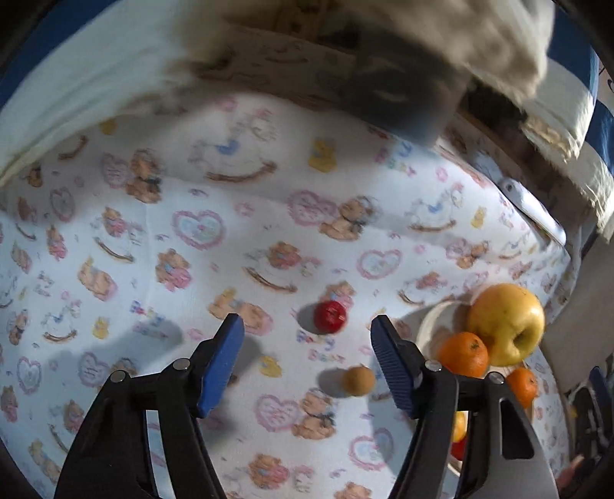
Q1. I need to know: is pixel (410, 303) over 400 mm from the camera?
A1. no

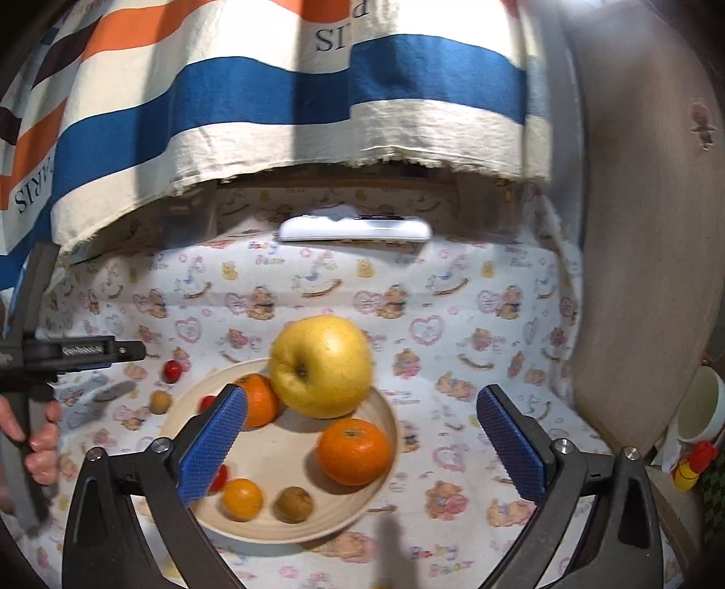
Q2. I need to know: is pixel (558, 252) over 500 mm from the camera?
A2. no

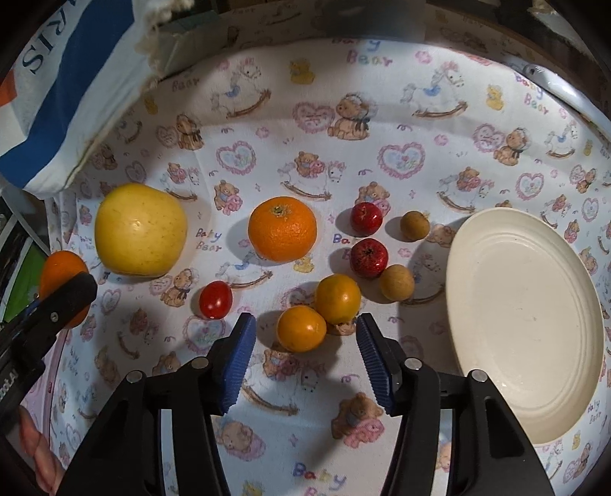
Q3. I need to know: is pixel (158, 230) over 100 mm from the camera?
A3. yes

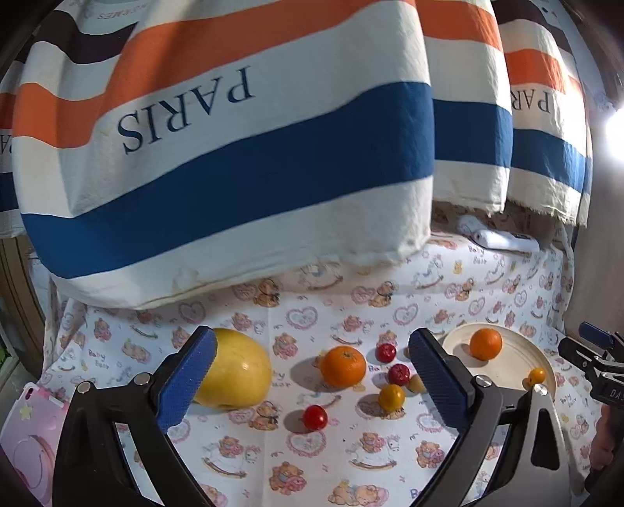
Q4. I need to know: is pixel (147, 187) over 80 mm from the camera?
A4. yes

